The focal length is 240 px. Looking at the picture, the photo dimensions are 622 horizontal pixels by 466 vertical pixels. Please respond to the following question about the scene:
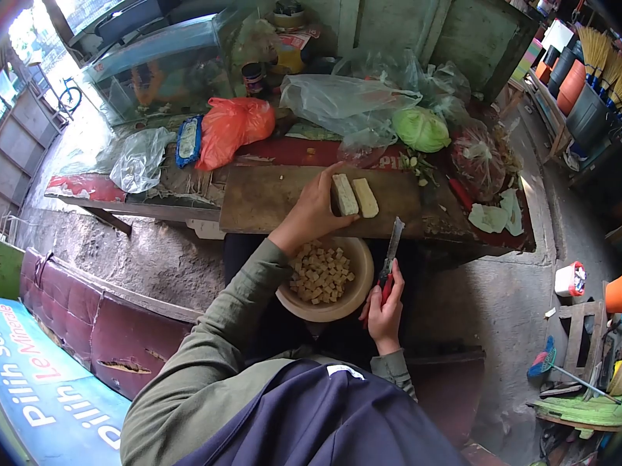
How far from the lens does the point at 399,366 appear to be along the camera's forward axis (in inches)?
14.83

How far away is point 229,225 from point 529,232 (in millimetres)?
838

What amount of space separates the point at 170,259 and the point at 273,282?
1.044m

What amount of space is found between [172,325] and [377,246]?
2.312ft

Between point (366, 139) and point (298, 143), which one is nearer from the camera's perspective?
point (366, 139)

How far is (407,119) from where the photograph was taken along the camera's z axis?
1.610 feet

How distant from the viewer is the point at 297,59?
0.593 m

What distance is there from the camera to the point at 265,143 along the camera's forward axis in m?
0.558

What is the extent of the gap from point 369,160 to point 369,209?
0.145 metres

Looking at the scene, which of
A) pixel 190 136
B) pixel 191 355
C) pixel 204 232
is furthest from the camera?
pixel 204 232

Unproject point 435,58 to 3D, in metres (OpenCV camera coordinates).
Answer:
(0.448, -0.635, 0.599)

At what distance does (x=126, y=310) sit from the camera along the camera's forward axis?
2.093ft

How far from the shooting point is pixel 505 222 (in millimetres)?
487

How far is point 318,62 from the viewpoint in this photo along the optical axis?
67.9 cm

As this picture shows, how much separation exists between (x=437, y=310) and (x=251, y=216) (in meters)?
1.047

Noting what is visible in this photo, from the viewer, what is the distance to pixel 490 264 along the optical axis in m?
1.126

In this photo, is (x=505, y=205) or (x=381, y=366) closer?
(x=381, y=366)

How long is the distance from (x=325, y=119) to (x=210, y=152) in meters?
0.285

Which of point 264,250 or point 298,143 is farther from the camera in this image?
point 298,143

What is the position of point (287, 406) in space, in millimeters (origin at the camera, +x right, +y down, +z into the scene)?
(-24, 168, 185)

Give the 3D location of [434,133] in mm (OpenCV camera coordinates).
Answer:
(294, -240, 478)

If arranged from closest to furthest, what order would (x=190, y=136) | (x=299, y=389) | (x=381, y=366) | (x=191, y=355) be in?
(x=299, y=389)
(x=191, y=355)
(x=381, y=366)
(x=190, y=136)

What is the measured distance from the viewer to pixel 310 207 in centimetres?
40.2
